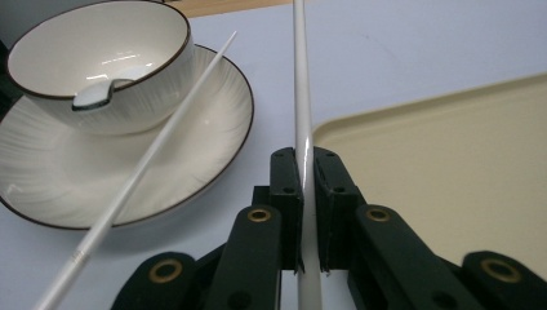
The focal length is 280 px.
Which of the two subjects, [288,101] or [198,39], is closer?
[288,101]

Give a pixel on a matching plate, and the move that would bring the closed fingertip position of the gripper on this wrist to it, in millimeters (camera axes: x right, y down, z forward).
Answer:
[213,129], offset (-58, -28, 112)

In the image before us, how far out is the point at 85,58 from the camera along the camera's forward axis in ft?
0.714

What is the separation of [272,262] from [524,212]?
0.219 meters

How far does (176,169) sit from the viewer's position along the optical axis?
0.676 ft

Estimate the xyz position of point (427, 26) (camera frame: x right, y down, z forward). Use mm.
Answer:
(181, -152, 327)

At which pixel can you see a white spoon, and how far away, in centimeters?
(96, 96), 13.3 centimeters

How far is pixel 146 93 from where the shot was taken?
0.556 feet

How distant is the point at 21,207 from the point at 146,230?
0.071 meters

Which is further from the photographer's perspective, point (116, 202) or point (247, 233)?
point (116, 202)

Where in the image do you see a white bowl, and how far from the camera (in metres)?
(97, 58), 0.223 metres

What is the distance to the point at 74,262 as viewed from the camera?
0.555ft

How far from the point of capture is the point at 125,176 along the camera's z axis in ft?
0.665

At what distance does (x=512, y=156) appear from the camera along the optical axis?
0.216 metres

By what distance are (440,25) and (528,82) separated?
0.387 ft

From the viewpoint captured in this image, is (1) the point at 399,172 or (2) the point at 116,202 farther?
(1) the point at 399,172

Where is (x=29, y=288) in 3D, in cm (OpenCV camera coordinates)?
(-14.5, 7.9, 16.5)

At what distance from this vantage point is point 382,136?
227 millimetres

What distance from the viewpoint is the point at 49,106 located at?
16.2 centimetres

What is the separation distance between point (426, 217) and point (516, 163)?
0.094 metres
